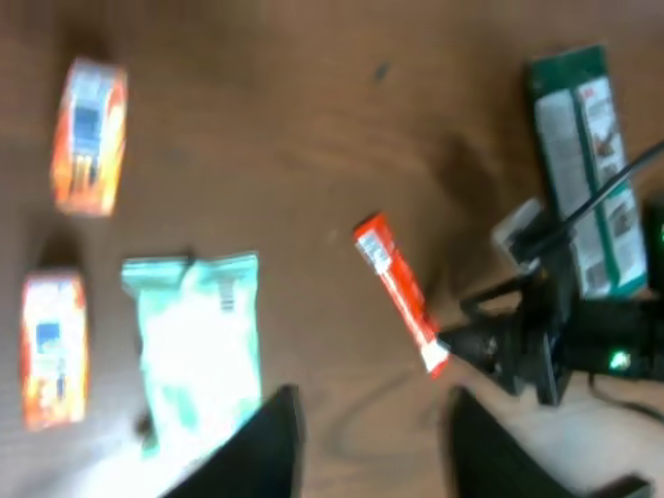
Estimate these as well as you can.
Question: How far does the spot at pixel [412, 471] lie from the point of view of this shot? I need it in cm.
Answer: 40.5 centimeters

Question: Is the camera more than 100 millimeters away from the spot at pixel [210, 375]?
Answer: yes

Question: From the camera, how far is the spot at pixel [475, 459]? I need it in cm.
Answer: 6.6 centimeters

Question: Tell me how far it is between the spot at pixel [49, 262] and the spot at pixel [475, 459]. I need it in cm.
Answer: 28.9 centimeters

